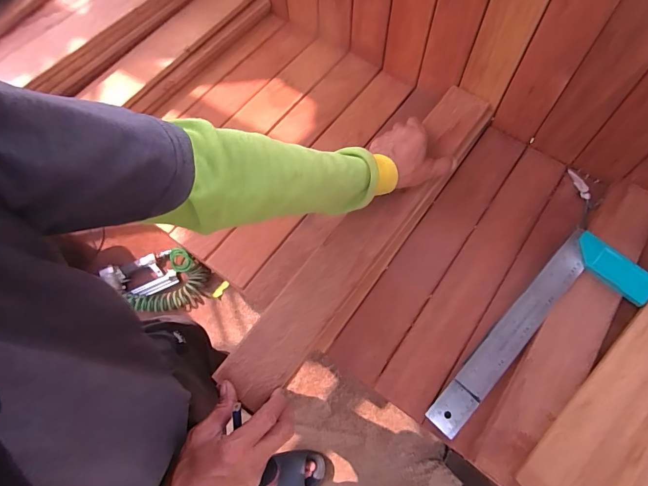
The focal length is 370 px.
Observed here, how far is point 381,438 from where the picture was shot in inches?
44.74

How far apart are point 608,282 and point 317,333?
1.154 ft

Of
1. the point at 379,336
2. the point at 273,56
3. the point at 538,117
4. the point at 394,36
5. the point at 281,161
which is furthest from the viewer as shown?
the point at 273,56

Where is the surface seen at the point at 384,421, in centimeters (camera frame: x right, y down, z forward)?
(19.4, 55.8, 115.1)

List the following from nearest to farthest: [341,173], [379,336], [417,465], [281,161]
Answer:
1. [281,161]
2. [341,173]
3. [379,336]
4. [417,465]

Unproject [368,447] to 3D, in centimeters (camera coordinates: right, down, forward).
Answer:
(13.9, 62.4, 113.3)

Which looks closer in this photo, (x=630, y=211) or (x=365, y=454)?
(x=630, y=211)

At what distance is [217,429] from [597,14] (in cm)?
58.6

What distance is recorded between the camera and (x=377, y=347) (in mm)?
445

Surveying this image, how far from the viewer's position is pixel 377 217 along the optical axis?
46.8 cm

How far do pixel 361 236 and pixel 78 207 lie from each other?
29.3 cm

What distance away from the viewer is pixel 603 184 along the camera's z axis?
49.3 centimetres

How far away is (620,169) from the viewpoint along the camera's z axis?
1.528 feet

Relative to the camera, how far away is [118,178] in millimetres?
239

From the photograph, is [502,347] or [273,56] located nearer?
[502,347]

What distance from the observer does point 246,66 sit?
64.8cm

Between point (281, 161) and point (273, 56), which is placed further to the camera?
point (273, 56)

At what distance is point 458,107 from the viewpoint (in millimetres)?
530

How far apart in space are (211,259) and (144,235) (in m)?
1.132

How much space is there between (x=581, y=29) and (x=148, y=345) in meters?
0.576

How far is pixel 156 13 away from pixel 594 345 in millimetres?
773

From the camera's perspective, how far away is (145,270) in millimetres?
1403

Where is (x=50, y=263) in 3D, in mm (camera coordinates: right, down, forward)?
(-164, 13, 247)
